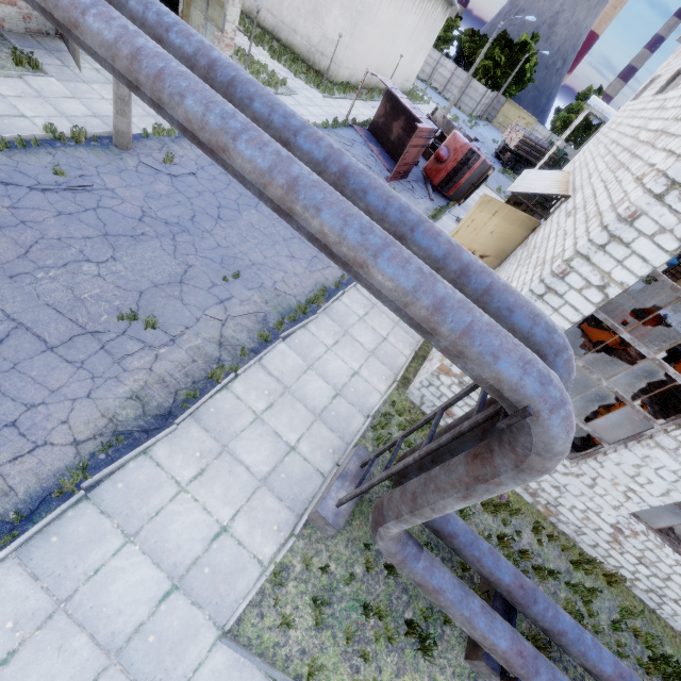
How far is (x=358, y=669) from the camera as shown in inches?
221

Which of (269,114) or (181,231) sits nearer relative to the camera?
(269,114)

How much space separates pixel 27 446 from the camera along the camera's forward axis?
17.9 ft

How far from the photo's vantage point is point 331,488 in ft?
21.7

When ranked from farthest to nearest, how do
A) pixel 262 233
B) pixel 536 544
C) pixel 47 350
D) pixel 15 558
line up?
pixel 262 233, pixel 536 544, pixel 47 350, pixel 15 558

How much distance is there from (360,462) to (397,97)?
20.6 m

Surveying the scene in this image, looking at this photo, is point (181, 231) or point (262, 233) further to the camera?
point (262, 233)

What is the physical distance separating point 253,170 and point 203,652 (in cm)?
653

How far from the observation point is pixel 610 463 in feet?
25.6

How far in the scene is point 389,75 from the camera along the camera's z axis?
1282 inches

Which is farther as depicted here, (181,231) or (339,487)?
(181,231)

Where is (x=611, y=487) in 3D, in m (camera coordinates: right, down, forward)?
(6.42, 3.49, 8.07)

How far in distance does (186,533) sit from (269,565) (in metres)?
1.51

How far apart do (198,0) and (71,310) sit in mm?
16735

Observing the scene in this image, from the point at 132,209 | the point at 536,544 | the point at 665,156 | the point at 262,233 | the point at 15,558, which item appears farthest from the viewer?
the point at 262,233

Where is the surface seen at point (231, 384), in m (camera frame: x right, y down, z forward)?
(-2.46, 0.99, 7.67)

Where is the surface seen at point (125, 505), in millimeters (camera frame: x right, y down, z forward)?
(-3515, 2699, 5555)

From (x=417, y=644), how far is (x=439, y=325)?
6452 millimetres

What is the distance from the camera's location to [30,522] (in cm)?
496

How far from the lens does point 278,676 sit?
5035mm

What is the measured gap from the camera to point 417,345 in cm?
1137

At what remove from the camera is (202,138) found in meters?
3.57

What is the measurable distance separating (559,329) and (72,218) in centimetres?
1063
